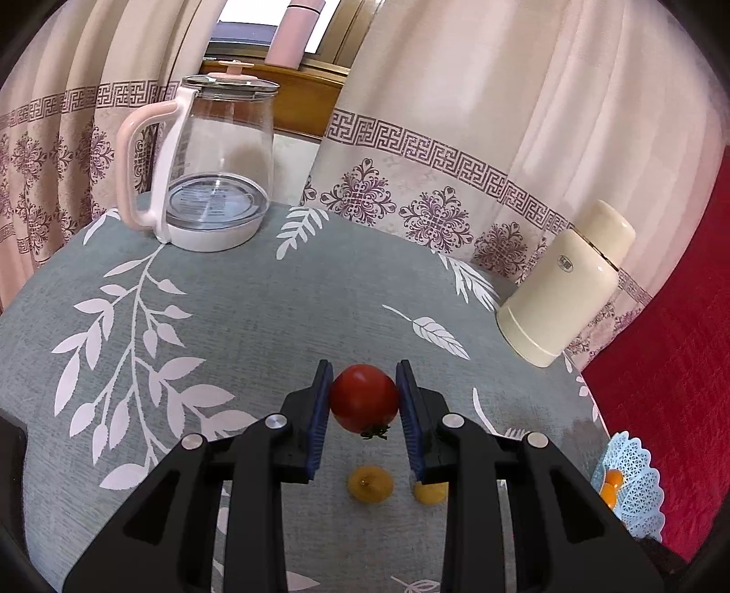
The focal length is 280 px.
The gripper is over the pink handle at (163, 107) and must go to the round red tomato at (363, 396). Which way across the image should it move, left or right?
right
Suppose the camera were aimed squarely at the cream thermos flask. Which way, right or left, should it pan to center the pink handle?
left
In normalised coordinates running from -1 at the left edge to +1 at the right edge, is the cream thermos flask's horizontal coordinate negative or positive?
positive
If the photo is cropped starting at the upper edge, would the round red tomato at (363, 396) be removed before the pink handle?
no
